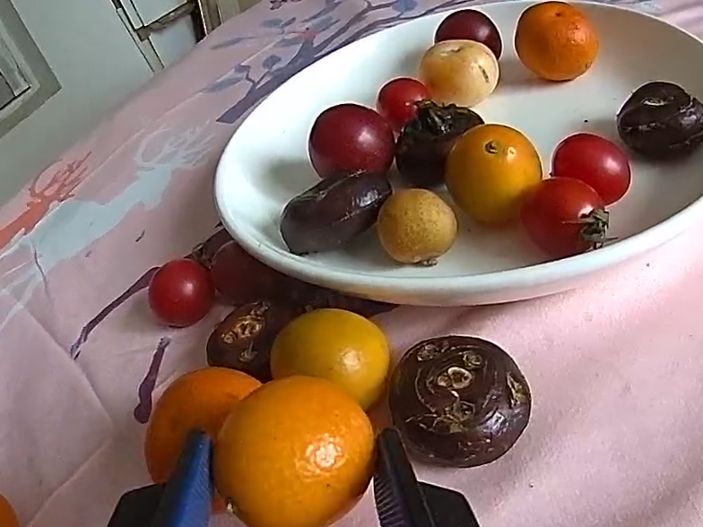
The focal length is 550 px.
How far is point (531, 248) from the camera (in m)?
0.188
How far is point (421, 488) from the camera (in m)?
0.098
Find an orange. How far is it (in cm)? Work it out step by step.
Pixel: (293, 448)
Endpoints: (227, 501), (362, 409)
Apparent size = √((362 - 227)² + (501 - 409)²) = 163 px
True size ≈ 3.5 cm
Distance from the camera = focal length × true size / apparent size = 550 × 3.5 / 163 = 11.8 cm
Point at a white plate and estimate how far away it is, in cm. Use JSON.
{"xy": [264, 169], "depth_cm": 27.9}
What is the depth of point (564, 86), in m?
0.258
